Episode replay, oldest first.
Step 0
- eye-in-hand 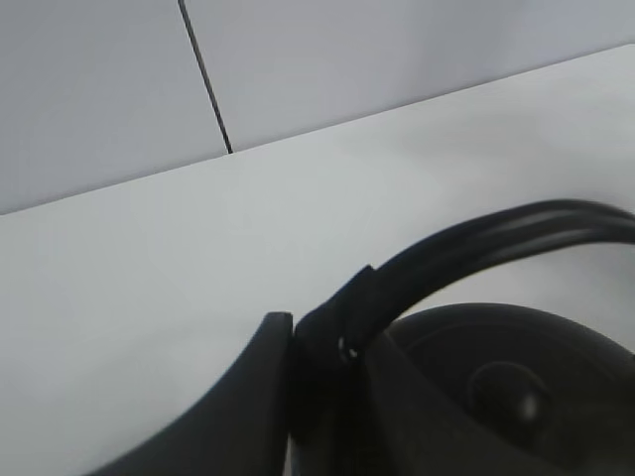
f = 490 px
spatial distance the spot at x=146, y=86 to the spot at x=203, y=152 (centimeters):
7
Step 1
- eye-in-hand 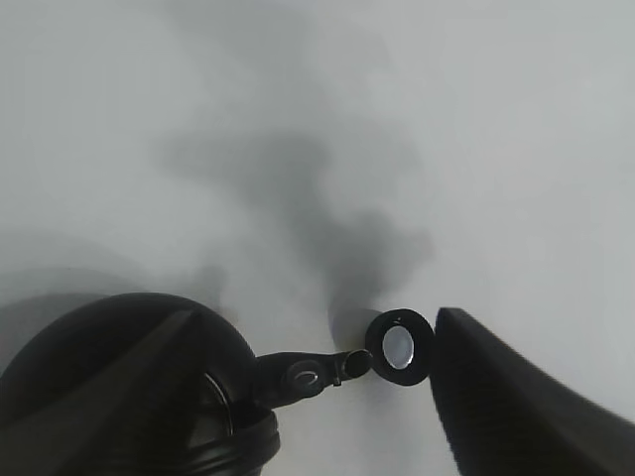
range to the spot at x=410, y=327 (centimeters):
36
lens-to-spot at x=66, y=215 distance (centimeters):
30
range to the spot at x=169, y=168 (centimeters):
33
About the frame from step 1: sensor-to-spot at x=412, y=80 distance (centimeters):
43
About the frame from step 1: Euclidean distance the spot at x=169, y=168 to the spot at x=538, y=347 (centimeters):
34
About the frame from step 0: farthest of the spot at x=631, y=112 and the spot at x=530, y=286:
spot at x=631, y=112
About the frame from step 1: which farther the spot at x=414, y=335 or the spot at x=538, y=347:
spot at x=538, y=347
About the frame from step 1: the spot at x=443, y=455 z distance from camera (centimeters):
36
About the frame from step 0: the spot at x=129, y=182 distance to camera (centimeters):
43
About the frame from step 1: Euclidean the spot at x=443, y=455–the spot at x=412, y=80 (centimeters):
30
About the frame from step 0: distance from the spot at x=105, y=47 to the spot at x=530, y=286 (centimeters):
33
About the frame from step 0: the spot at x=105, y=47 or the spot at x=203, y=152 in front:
spot at x=105, y=47
